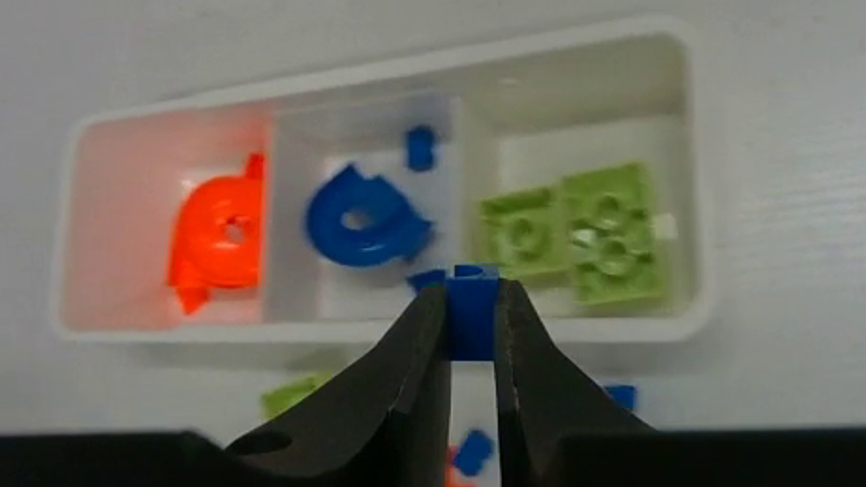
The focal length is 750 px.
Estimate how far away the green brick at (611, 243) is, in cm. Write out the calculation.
Real size: about 4.6 cm
Endpoints: (600, 169), (621, 299)
Size in the image = sqrt((621 - 600)^2 + (299 - 169)^2) = 132 px
Distance = focal length * real size / size in the image = 750 * 4.6 / 132 = 26.1 cm
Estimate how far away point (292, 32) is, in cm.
36.6
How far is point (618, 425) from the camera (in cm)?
8.0
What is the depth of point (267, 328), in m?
0.265
